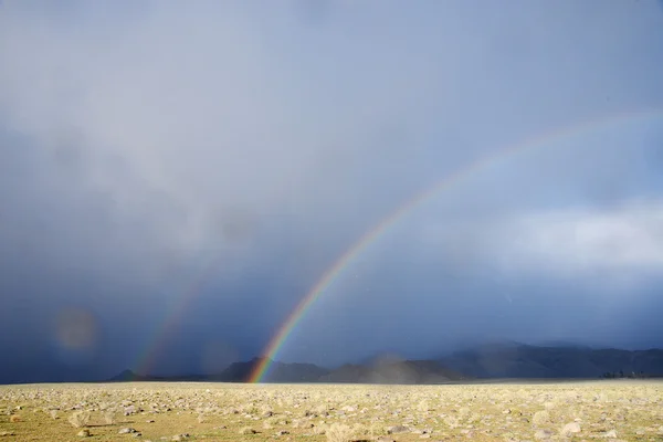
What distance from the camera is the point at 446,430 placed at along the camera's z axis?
2194 cm

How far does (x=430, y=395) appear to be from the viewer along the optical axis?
48.8 metres

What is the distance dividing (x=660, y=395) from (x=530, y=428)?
100 feet

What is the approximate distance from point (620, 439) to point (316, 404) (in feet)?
69.4

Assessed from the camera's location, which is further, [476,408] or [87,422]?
[476,408]

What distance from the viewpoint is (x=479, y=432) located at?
68.9 ft

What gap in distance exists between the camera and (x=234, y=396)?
164 ft

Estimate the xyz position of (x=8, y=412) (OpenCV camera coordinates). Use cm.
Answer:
(-1992, 1182, 3088)

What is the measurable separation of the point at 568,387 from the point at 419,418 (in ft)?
162

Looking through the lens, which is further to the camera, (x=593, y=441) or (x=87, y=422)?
(x=87, y=422)

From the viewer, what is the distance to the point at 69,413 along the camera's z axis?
99.3 feet

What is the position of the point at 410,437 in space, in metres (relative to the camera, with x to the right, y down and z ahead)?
(3.19, 8.73, 20.23)

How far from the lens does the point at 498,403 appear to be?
34.8 meters

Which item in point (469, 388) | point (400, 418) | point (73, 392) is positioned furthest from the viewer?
point (469, 388)

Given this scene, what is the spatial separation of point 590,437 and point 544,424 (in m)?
3.43

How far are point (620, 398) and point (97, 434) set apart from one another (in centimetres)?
3705

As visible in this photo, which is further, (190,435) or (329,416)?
(329,416)

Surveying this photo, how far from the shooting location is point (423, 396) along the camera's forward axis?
4666 cm

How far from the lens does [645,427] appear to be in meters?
21.7

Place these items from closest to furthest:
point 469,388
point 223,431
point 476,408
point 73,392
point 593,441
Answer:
point 593,441 < point 223,431 < point 476,408 < point 73,392 < point 469,388

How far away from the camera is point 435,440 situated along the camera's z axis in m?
19.2

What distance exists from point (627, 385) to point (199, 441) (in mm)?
75167

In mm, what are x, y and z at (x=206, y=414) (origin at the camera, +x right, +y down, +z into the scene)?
(-7340, 11350, 29312)
